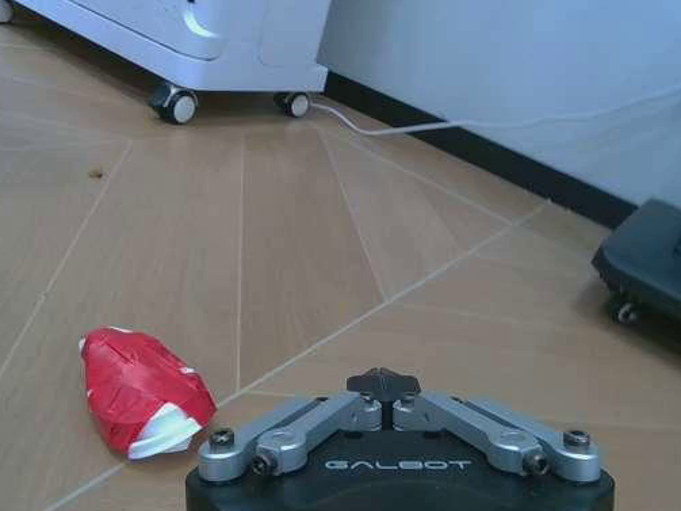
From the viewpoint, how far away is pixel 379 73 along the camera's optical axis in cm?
114.9

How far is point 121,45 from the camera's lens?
2.569 ft

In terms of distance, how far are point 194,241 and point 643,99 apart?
2.580 feet

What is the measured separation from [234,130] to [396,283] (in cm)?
42.0

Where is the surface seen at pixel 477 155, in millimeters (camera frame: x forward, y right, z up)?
(1057, 273, 199)

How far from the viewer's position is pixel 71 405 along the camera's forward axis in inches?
12.14

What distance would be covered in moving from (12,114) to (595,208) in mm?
914

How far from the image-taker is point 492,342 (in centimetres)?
49.9

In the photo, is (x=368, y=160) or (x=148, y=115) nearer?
(x=148, y=115)

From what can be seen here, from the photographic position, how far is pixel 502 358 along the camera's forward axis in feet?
1.576

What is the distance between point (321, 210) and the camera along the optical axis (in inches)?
25.96

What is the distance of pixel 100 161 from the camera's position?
602mm

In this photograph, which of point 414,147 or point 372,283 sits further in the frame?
point 414,147

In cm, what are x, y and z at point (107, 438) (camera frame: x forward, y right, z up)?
(28.5, -12.5, -9.8)

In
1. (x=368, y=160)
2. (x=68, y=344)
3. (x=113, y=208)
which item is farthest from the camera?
(x=368, y=160)

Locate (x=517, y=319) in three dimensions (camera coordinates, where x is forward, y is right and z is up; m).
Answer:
(0.553, 0.187, -0.067)

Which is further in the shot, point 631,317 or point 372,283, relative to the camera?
point 631,317

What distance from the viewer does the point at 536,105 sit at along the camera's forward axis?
978 mm

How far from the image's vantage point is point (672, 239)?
669mm

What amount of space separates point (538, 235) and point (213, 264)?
531 mm

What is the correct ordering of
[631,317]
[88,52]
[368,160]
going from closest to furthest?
1. [631,317]
2. [368,160]
3. [88,52]

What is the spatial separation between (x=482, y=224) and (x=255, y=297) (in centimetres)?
43.7

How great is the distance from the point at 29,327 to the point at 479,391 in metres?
0.334
